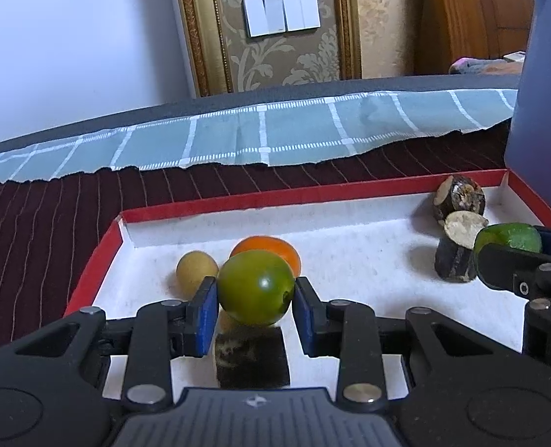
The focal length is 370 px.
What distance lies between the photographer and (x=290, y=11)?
71.2cm

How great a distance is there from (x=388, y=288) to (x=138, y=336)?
177mm

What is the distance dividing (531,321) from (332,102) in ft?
1.38

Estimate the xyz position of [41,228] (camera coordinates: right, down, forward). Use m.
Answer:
(-0.229, 0.008, 0.310)

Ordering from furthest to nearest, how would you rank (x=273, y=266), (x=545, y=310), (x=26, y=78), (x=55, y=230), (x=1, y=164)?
1. (x=26, y=78)
2. (x=1, y=164)
3. (x=55, y=230)
4. (x=273, y=266)
5. (x=545, y=310)

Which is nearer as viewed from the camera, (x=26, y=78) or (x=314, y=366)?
(x=314, y=366)

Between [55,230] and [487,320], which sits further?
[55,230]

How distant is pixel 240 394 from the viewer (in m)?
0.06

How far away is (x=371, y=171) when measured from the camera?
13.21 inches

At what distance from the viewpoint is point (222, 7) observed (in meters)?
0.67

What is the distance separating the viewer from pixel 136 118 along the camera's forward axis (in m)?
0.52

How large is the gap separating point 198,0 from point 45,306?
2.104 feet

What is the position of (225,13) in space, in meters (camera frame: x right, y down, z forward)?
(-0.099, -0.436, 0.674)

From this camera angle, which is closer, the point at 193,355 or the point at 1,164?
the point at 193,355

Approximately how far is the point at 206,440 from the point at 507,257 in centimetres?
13.9

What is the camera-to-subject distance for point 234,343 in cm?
16.8

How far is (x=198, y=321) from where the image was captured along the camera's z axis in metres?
0.11

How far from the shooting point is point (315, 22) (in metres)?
0.75

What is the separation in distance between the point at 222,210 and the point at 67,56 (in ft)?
2.29

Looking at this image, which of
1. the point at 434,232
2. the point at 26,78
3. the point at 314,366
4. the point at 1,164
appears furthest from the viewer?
the point at 26,78

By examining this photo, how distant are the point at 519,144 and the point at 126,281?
1.186ft

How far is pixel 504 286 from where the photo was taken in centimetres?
13.7

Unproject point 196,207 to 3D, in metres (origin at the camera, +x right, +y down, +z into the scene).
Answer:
(-0.057, -0.011, 0.261)
